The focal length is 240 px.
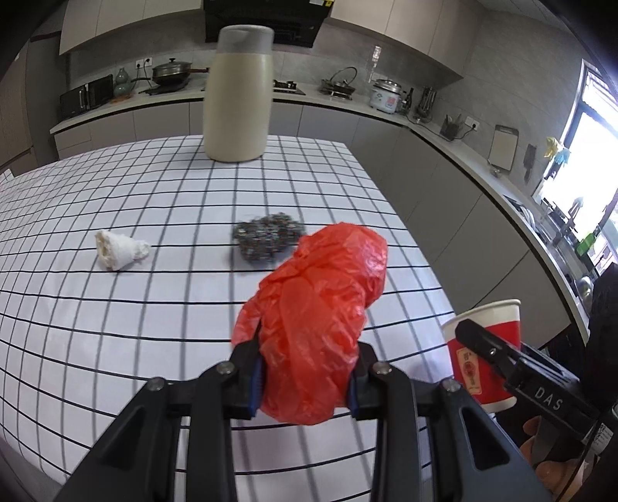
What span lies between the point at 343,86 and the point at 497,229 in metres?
1.576

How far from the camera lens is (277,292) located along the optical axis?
103 millimetres

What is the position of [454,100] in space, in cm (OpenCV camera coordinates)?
(146.4, -155.7, 150.4)

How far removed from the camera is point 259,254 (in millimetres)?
235

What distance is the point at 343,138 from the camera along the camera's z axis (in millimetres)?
1618

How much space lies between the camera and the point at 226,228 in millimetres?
283

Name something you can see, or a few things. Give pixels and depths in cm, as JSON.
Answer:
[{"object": "crumpled tissue", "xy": [119, 250], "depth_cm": 19.4}, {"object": "cream jug", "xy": [236, 104], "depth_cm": 31.5}, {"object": "red plastic bag", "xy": [317, 320], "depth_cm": 8.3}]

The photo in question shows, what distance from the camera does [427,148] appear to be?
4.563 ft

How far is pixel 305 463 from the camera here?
0.132 meters

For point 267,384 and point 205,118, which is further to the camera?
point 205,118

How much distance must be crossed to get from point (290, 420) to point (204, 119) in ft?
1.506

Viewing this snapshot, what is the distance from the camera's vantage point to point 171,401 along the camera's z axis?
0.062m

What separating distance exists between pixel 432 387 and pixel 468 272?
1471mm

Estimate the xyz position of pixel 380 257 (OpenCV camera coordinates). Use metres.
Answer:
(0.038, -0.002, 0.108)

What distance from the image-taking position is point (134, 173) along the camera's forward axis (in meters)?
0.339

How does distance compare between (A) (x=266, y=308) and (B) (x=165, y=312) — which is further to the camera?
(B) (x=165, y=312)

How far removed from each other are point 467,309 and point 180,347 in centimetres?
153.2

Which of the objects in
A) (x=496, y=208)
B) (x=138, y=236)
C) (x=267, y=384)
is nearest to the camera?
(x=267, y=384)
